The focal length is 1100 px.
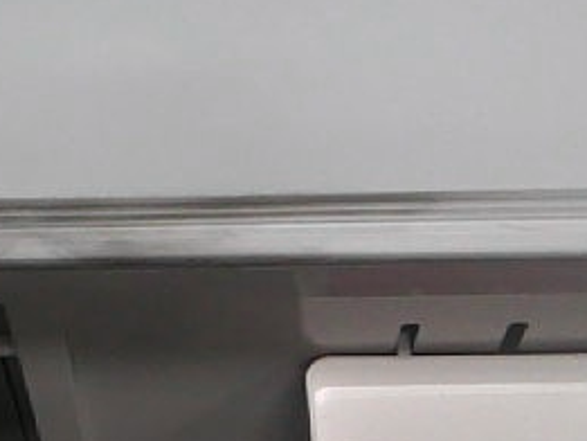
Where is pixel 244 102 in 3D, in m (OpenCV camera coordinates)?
(-0.013, -0.031, 0.293)

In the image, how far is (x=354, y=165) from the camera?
30.4 cm

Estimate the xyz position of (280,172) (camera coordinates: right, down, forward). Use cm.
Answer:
(-0.4, -1.3, 30.3)

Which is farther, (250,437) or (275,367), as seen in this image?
(250,437)

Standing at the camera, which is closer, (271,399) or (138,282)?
(138,282)

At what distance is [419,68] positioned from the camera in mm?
292

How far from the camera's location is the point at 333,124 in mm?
298

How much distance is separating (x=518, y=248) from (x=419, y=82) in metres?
0.06

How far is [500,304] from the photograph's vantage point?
41.4cm

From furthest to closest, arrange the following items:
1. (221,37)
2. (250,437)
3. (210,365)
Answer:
1. (250,437)
2. (210,365)
3. (221,37)

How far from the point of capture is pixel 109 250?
302 mm

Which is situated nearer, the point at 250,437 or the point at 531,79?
the point at 531,79

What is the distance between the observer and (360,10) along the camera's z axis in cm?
28.3

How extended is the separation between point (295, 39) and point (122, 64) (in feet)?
0.15

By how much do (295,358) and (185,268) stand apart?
0.14 m

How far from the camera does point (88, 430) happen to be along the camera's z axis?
457 millimetres

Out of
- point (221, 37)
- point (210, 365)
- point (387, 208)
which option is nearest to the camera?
point (221, 37)

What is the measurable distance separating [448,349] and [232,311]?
0.09m

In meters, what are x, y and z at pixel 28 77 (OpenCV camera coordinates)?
(-0.069, -0.038, 0.284)

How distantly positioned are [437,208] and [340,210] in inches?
1.04

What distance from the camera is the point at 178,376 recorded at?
43.6cm

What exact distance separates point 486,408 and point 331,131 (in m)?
0.18

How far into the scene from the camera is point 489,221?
31.3cm
